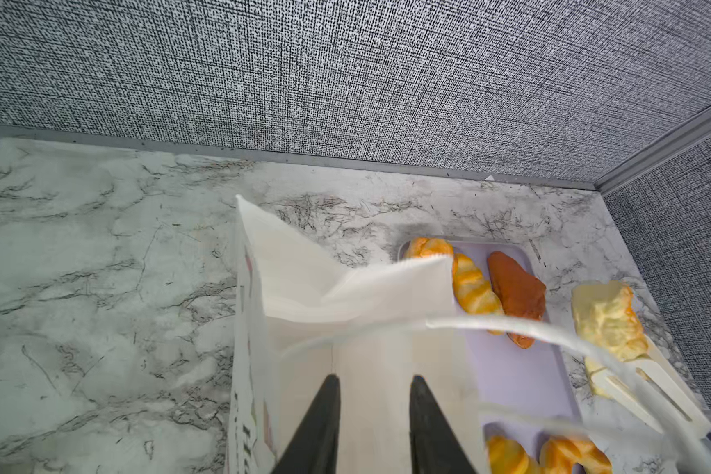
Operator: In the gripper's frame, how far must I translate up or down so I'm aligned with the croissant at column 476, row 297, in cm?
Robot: Go 17.7 centimetres down.
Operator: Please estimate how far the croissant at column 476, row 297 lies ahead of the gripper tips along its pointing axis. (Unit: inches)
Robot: Estimated 10.5 inches.
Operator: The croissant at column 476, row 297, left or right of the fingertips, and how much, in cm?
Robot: 16.0 centimetres right or so.
